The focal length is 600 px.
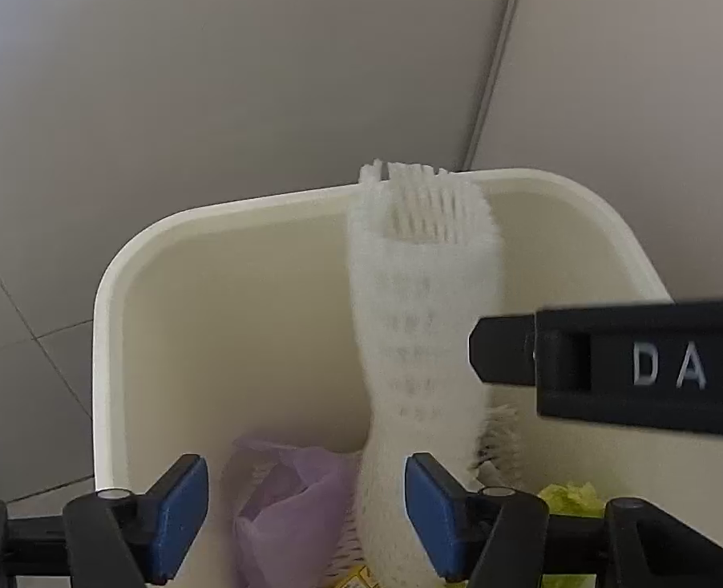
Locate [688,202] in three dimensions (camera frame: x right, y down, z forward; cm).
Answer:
(17.4, -4.9, 27.2)

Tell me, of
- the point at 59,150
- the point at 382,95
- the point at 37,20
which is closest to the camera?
the point at 37,20

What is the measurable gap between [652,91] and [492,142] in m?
0.159

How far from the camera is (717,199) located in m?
0.252

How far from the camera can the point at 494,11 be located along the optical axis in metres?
0.352

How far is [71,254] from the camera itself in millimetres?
350

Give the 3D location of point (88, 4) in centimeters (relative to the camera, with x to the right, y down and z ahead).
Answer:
(-12.8, -14.2, 23.3)

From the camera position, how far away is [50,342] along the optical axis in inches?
15.90

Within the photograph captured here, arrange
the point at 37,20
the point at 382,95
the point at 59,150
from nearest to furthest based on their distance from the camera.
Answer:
the point at 37,20
the point at 59,150
the point at 382,95

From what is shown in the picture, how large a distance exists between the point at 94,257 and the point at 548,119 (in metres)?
0.315

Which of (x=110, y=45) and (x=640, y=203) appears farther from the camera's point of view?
(x=640, y=203)

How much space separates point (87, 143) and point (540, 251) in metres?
0.249

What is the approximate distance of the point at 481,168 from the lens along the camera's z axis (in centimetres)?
44.1

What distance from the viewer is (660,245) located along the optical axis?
0.984ft

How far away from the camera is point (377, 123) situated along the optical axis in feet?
1.282

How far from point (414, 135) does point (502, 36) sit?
99 mm

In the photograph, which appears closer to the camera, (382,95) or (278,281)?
(278,281)

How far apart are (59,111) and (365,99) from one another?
0.630 ft

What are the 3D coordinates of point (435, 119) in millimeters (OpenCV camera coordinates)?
(56, -128, 413)

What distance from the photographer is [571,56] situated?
1.029 feet

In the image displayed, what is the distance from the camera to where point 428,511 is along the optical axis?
10.4cm

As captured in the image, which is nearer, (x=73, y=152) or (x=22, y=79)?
(x=22, y=79)

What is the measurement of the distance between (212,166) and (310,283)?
0.130 meters
